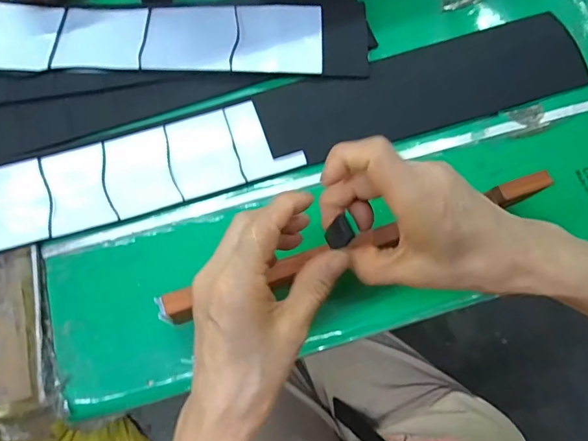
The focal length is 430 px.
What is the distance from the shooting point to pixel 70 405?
36.1cm

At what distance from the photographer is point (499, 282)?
0.762 feet

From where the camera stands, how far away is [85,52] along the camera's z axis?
1.506 ft

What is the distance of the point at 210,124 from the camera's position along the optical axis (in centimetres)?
44.7

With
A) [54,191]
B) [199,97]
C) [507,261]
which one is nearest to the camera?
[507,261]

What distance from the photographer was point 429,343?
3.208ft

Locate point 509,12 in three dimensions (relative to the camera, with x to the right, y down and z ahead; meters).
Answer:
(0.247, -0.241, 0.505)

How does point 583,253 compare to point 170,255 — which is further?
point 170,255

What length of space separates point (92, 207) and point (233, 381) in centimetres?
28.1

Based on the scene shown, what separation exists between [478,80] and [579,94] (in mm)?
110

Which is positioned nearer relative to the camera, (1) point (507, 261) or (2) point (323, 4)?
(1) point (507, 261)

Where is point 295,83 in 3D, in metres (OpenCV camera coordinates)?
(0.001, -0.147, 0.461)

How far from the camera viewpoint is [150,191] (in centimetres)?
42.4

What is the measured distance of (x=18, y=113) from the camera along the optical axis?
43.6cm

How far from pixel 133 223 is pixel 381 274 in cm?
27.0

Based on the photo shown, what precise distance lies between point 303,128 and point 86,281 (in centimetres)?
25.9

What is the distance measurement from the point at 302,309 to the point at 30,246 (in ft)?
1.016

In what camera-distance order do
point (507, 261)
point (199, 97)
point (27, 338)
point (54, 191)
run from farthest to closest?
point (199, 97) > point (54, 191) > point (27, 338) > point (507, 261)

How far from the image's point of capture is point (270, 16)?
0.482 m

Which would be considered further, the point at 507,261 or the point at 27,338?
the point at 27,338

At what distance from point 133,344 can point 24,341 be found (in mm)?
96

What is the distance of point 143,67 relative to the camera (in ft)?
1.484

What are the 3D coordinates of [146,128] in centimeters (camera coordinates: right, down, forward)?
(-15.6, -9.8, 44.6)
